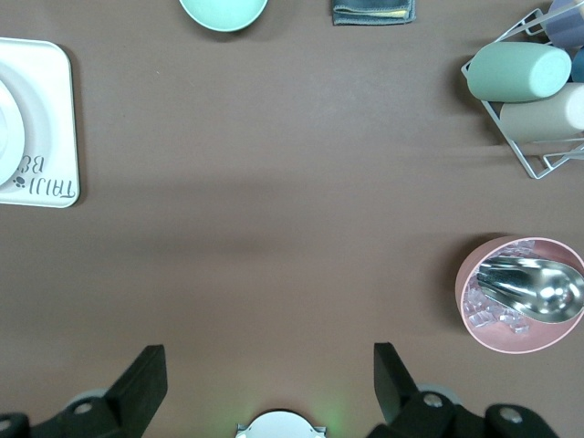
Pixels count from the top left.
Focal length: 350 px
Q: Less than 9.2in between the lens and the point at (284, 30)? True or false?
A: false
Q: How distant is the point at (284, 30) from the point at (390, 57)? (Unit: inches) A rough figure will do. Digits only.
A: 7
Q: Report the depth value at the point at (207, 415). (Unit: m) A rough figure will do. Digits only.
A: 0.72
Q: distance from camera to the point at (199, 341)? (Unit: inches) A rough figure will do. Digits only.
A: 27
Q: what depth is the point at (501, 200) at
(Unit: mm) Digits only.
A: 599
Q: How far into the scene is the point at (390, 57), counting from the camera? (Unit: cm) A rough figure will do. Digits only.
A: 55
